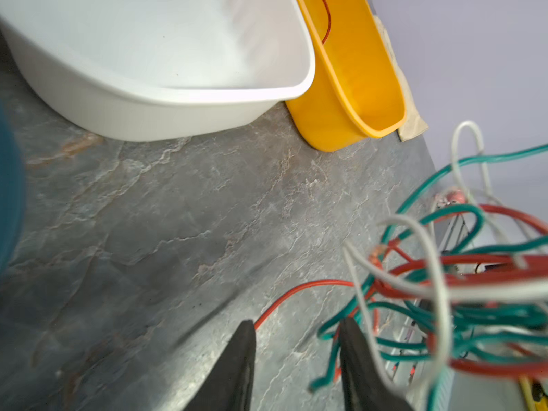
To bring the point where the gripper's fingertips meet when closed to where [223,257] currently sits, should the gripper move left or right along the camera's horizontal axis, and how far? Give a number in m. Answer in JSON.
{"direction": "left", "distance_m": 0.040}

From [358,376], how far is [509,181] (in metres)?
0.67

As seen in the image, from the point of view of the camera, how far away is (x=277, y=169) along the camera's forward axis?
0.21m

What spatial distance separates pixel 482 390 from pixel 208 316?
518mm

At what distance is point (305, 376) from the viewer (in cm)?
17.7

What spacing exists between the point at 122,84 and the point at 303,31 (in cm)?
13.6

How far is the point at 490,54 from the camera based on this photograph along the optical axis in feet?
1.45

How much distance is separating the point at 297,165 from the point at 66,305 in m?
0.18

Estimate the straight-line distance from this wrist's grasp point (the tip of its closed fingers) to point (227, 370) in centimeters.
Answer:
3.2

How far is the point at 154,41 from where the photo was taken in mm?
164

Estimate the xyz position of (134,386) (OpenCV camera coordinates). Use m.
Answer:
(-0.067, 0.082, 0.119)

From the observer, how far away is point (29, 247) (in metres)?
0.11

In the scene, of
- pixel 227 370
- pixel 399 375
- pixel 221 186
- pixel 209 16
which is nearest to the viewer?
pixel 227 370

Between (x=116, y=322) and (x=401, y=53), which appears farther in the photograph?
(x=401, y=53)

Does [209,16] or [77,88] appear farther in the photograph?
[209,16]

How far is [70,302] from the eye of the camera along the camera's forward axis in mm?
113

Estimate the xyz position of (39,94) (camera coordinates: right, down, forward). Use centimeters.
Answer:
(-10.6, -4.7, 11.3)

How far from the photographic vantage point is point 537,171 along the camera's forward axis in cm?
44.4

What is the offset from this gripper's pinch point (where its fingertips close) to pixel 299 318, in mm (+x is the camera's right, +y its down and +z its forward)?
(14, 35, 91)

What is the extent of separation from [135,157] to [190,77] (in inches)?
2.85

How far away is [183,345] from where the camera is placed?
0.14 m

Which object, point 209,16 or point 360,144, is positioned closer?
point 209,16

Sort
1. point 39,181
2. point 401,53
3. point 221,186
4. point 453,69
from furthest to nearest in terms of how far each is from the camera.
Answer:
1. point 401,53
2. point 453,69
3. point 221,186
4. point 39,181

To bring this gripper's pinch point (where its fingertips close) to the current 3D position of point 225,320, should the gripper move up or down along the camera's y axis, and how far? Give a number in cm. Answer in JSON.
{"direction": "down", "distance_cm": 1.9}

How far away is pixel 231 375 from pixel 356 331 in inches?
1.61

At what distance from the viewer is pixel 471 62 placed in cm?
46.2

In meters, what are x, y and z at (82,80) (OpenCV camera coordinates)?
(-0.064, -0.039, 0.083)
